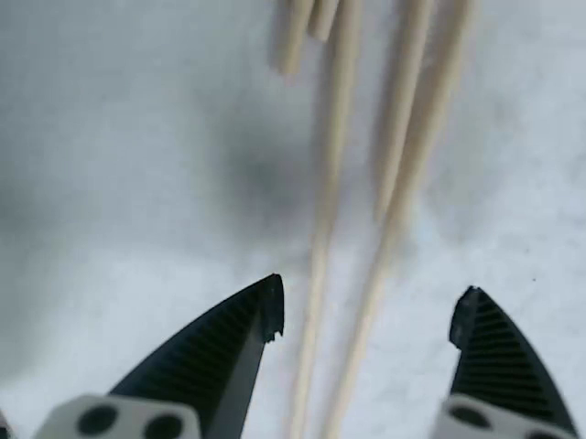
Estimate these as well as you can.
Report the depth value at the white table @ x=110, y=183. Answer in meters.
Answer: 0.141 meters.
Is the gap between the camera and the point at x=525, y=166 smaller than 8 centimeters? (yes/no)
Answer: No.
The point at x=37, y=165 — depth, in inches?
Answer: 5.4 inches.
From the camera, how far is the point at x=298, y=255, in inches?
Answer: 6.2 inches.
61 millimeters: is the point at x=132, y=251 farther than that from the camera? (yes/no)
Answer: Yes.
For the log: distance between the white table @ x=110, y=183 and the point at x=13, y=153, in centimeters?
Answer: 3.1 centimeters.
